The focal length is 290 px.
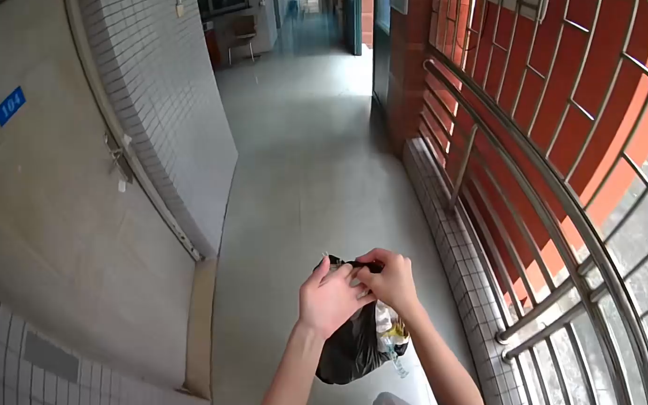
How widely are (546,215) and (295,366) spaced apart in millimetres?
1006

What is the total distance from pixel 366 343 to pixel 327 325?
18.3cm

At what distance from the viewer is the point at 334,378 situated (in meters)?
0.611

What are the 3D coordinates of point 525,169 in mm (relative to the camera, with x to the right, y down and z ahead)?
(797, -148, 951)

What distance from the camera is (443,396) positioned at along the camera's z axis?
32.7 centimetres

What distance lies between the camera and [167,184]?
4.558 feet

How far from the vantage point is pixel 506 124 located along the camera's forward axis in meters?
1.013

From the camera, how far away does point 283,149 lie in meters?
2.448

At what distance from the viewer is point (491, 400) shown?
1.011 meters

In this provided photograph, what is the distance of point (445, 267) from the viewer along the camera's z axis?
1633mm

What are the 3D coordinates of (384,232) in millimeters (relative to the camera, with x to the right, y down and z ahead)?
(435, 214, 2047)

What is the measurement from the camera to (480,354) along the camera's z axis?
117.1cm

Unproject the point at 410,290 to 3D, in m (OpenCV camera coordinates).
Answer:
(0.123, 0.127, 0.389)

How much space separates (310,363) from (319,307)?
0.088 meters

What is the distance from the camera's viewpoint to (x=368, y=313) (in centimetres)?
47.7

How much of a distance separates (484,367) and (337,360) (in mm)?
1081
